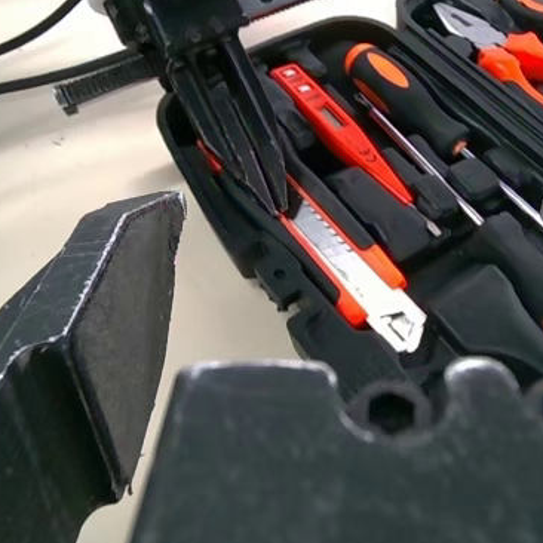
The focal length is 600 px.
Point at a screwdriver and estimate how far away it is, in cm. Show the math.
Position in the image: (339, 131)
Edges: (331, 149), (358, 125)
Size in pixels = √((358 - 331)² + (149 - 125)²) = 36 px
True size ≈ 1.7 cm
Depth = focal length × true size / size in pixels = 600 × 1.7 / 36 = 28.3 cm
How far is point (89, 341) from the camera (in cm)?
6.2
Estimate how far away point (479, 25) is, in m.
0.333
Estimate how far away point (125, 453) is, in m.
0.069
